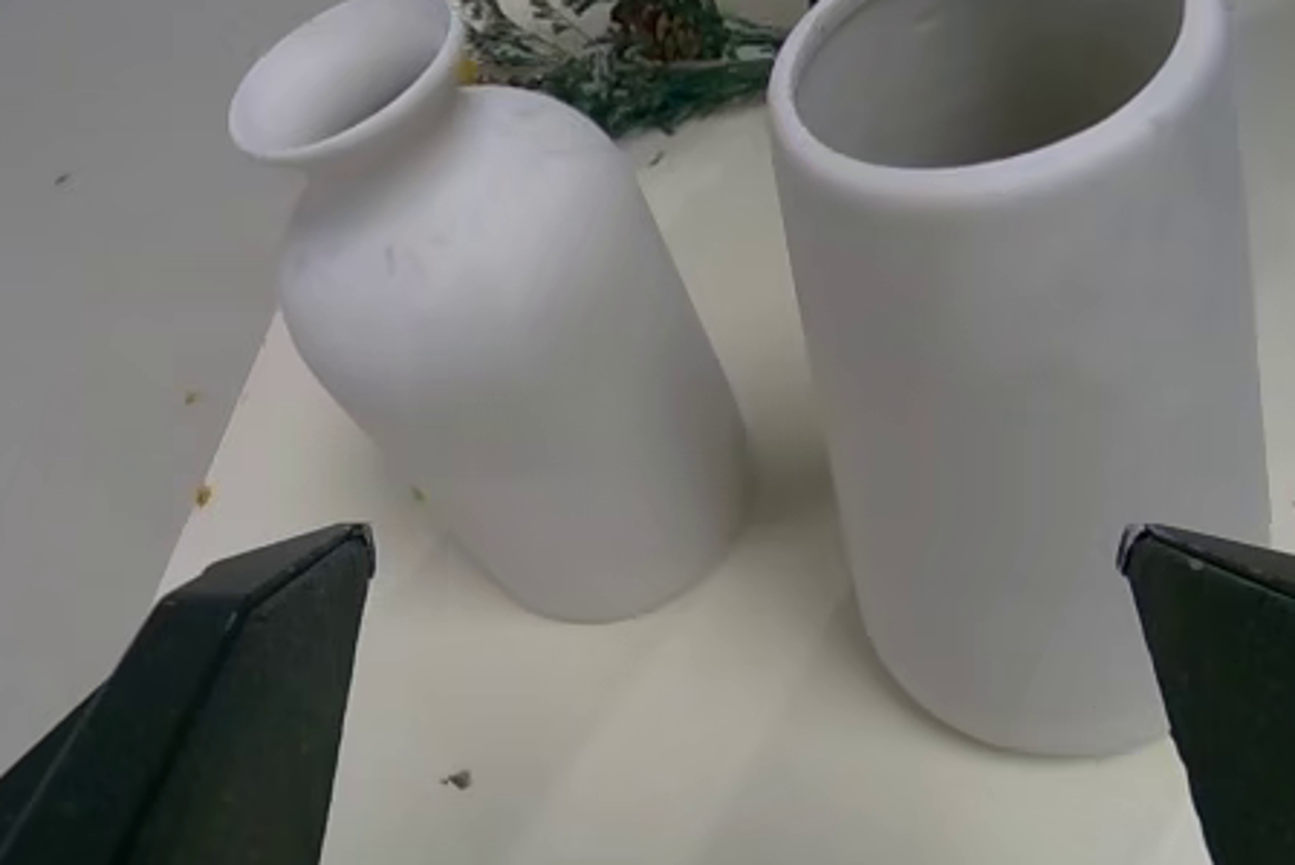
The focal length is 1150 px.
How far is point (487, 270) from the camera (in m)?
0.193
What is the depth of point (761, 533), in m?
0.265
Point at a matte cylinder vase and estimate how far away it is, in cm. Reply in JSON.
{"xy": [1010, 172], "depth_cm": 12.8}
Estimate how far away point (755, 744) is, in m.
0.235
